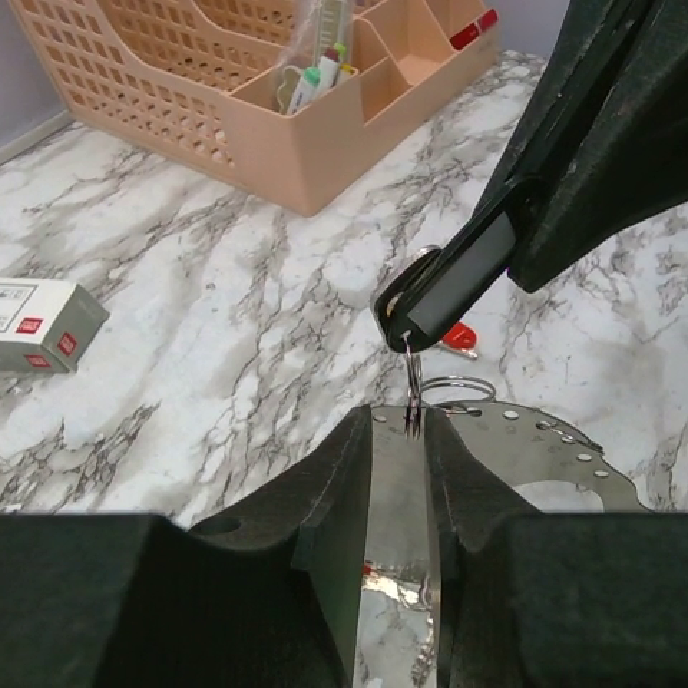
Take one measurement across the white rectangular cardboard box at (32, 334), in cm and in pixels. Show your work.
Physical size ≈ 6.0 cm
Edge pixels: (31, 370), (35, 280)
Size in the image = sqrt((35 - 31)^2 + (370 - 280)^2) = 90 px
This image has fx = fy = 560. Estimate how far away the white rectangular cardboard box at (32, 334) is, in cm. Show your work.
Depth = focal length * physical size / size in the image = 560 * 6.0 / 90 = 37.3 cm
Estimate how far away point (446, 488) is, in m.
0.092
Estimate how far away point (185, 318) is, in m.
0.393
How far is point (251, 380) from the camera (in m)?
0.359
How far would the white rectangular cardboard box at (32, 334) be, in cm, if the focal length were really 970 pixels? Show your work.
Depth = focal length * physical size / size in the image = 970 * 6.0 / 90 = 64.7 cm
